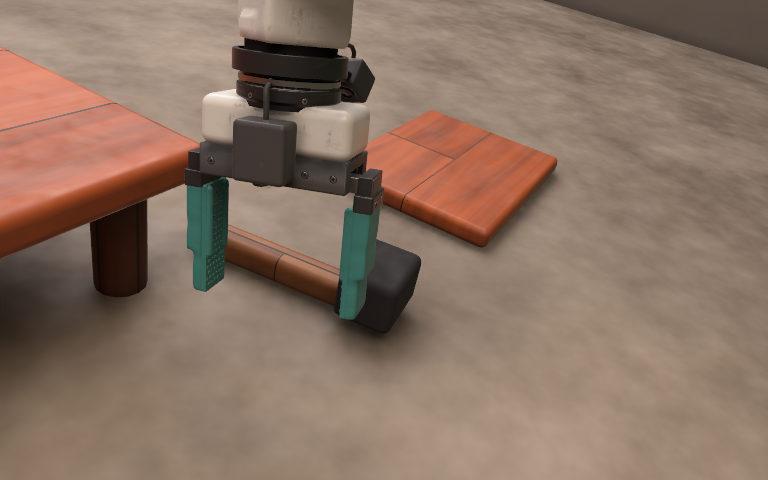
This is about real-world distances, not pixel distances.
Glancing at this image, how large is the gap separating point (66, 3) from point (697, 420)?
1.222m

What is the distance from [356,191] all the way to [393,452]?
198 mm

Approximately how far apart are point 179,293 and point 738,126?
127.5cm

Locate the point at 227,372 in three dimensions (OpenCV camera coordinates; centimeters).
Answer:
(-12.1, 10.3, 49.0)

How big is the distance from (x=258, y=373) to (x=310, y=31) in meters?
0.270

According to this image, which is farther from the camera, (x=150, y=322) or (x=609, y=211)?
(x=609, y=211)

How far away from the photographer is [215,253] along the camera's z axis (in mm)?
435

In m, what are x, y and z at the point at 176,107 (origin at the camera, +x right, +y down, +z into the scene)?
(-0.290, -0.185, 0.883)

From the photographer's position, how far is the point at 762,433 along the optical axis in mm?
550

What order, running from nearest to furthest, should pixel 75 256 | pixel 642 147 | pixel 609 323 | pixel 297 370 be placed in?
pixel 297 370 < pixel 75 256 < pixel 609 323 < pixel 642 147

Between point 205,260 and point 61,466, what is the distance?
0.155m

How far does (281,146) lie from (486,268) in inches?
15.13

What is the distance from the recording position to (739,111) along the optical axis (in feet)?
4.827

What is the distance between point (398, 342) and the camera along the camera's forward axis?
558 millimetres

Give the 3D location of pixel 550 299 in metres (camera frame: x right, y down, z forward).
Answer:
(0.174, 0.062, 0.661)

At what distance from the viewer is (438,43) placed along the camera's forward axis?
145.9 cm

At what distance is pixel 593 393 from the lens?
551 millimetres

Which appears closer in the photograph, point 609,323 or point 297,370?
point 297,370

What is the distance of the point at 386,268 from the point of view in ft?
1.784

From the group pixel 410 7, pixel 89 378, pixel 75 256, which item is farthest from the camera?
pixel 410 7

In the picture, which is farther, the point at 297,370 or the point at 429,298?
the point at 429,298

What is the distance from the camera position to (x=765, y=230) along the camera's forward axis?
921 millimetres

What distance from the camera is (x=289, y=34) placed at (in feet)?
1.138
